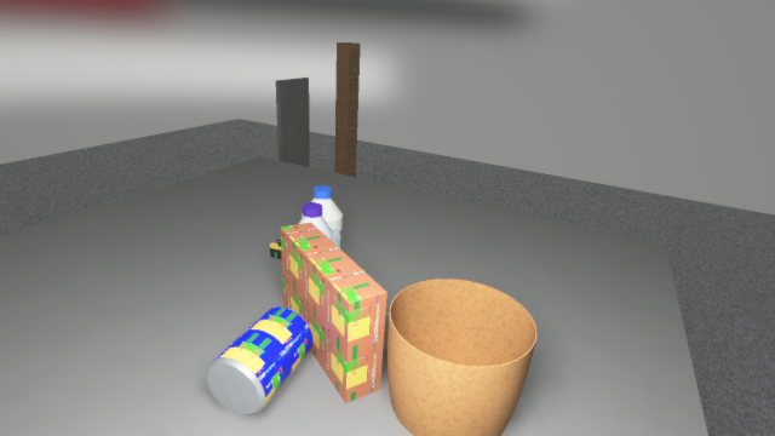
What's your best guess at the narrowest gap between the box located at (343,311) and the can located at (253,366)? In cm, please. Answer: 0.5 cm
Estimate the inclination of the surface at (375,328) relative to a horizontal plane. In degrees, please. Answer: 90°
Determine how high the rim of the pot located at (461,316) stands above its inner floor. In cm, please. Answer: 11.6 cm
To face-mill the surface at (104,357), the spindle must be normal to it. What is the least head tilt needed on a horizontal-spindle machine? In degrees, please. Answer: 90°
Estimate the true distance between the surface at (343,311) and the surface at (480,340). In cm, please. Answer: 19.8 cm
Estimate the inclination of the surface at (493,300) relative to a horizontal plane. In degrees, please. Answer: 90°
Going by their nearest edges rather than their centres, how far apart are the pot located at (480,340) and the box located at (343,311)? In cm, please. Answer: 0.5 cm
